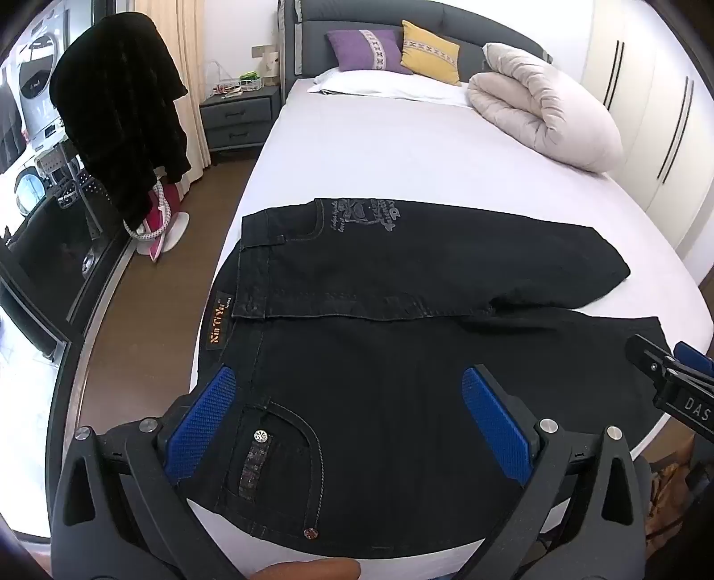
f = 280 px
From the camera, the spot at pixel (128, 259) is more distant than the spot at pixel (518, 422) by 1025 millimetres.
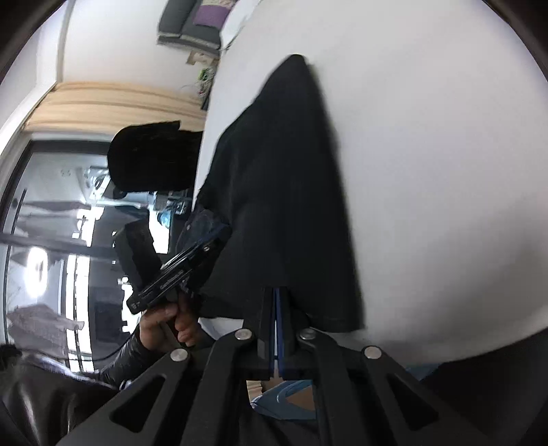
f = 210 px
From the camera, the spot at pixel (106, 150) is more distant than the spot at pixel (426, 170) by 1257 millimetres.
